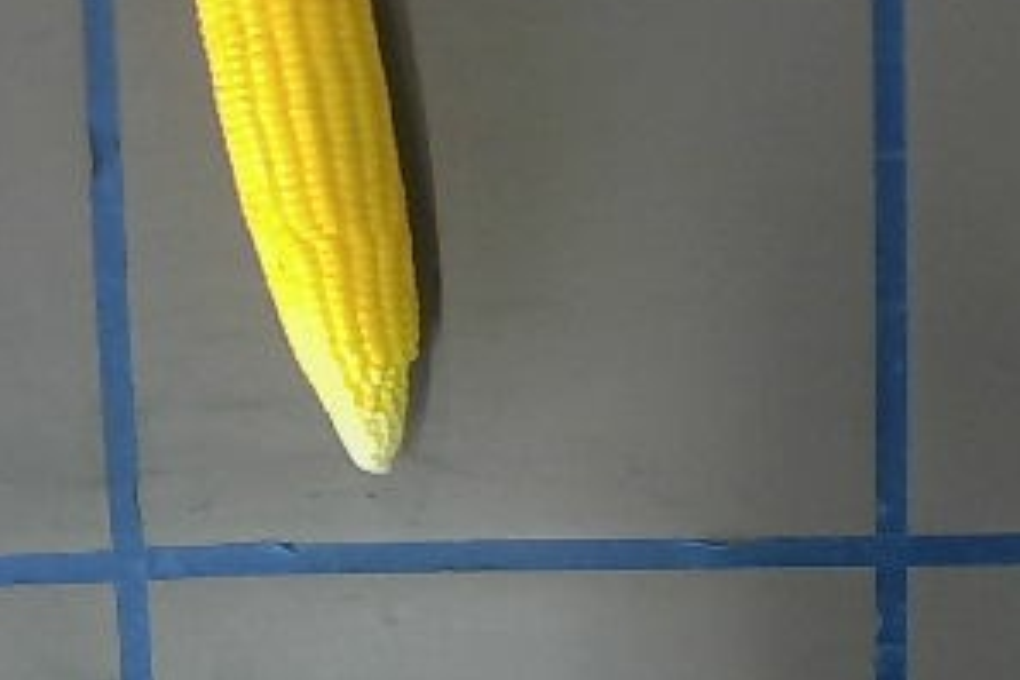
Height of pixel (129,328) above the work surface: 0 mm
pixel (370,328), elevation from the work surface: 37 mm
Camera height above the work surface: 494 mm
